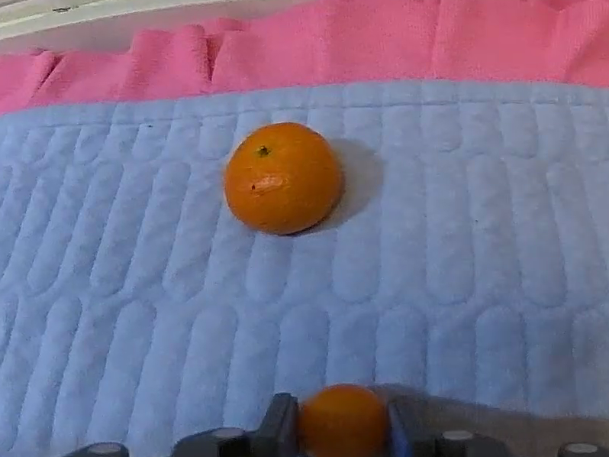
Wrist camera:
<question>If this picture were projected onto a screen, which side would the ruffled pink cloth near (417, 37) be on for the audience in front: left or right?</question>
<answer>Right</answer>
<question>Stitching this image onto the left end of a panorama, would the ruffled pink cloth near (417, 37) sit nearer the stitch line than the far edge?</question>
<answer>Yes</answer>
